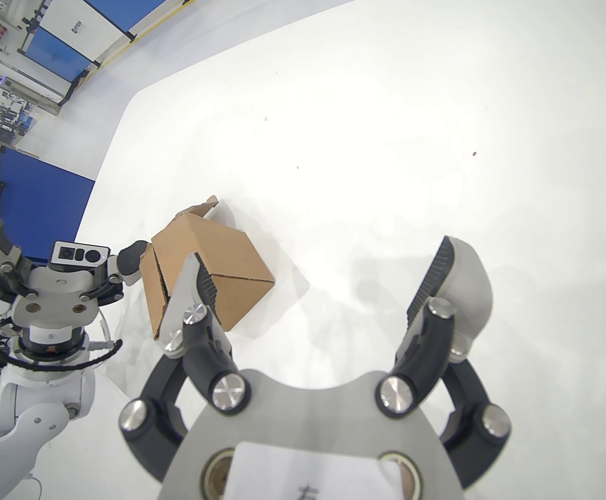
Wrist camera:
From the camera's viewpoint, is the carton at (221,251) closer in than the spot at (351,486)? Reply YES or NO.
NO

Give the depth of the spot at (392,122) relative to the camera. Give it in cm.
22.6 cm

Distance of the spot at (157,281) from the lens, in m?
0.208 m

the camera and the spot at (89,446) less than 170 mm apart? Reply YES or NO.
NO

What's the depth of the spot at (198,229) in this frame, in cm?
20.9 cm

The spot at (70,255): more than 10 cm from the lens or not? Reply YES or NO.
YES

